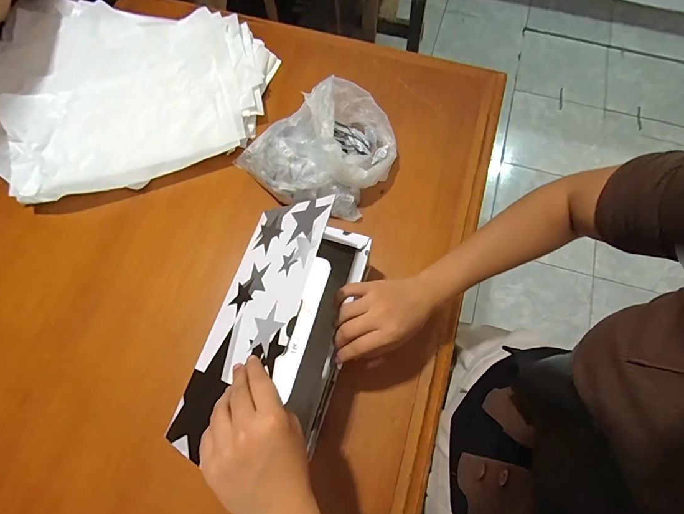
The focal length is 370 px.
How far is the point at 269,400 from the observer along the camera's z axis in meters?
0.299

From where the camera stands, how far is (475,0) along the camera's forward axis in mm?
1728

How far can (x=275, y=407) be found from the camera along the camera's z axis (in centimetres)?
29.6

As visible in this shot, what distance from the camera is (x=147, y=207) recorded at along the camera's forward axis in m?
0.598

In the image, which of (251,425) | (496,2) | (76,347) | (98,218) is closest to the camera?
(251,425)

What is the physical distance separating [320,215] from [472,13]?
6.030 ft

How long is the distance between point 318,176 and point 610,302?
116.8cm

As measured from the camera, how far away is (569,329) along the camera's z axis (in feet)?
3.863

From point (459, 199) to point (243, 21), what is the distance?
0.518 meters

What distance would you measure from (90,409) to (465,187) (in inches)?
25.22

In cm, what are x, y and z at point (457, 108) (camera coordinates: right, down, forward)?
(21.1, -26.8, 65.6)

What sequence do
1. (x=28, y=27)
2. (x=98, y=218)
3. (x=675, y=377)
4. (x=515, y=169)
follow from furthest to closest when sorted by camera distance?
(x=515, y=169) > (x=28, y=27) > (x=98, y=218) > (x=675, y=377)

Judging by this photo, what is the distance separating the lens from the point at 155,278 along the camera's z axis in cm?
56.4

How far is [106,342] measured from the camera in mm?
532

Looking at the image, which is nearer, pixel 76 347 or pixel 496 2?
pixel 76 347

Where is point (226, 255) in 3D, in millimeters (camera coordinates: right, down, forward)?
(-177, -2, 579)

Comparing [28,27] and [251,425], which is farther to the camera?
[28,27]

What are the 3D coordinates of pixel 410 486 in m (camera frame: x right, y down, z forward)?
(0.089, 0.294, 0.457)

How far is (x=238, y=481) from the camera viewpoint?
0.274 m

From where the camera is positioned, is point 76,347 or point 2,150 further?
point 2,150

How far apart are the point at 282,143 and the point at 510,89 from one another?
1385mm

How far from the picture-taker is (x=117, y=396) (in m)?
0.510

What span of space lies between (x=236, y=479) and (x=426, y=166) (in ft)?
1.715
